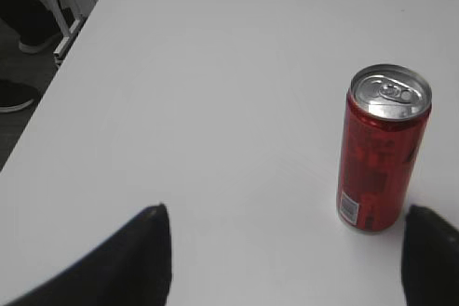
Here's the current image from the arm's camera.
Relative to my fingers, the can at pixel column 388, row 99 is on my right.
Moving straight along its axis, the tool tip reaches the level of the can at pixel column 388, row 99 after 17.8 cm.
